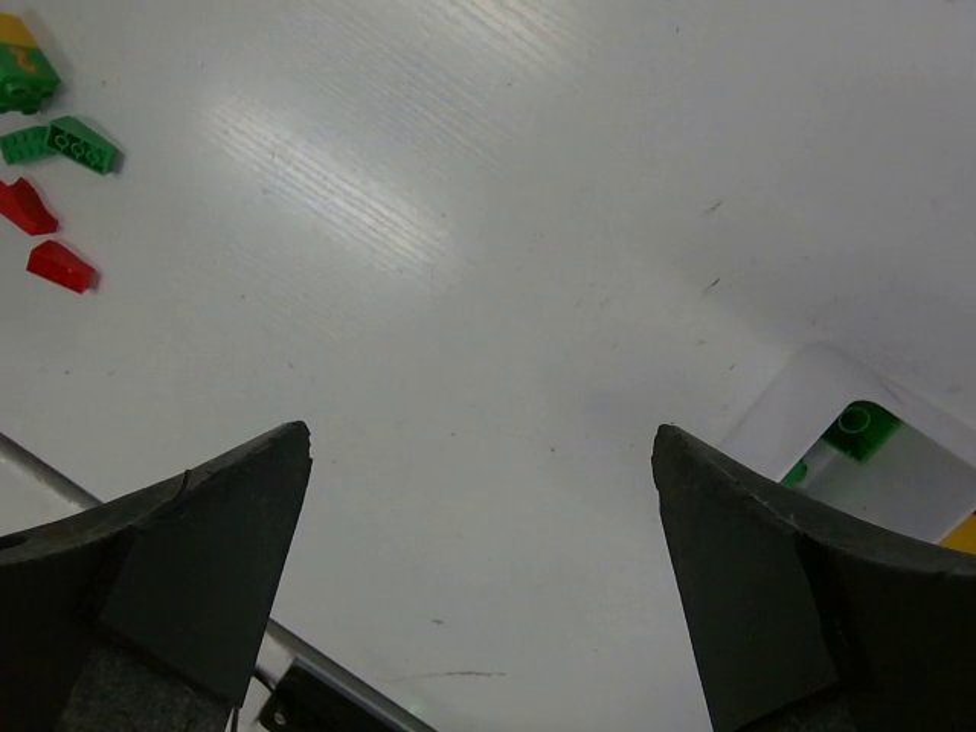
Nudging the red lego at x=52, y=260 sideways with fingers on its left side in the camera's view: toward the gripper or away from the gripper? toward the gripper
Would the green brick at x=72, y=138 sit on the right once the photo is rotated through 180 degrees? yes
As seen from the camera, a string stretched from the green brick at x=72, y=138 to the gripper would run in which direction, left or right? right
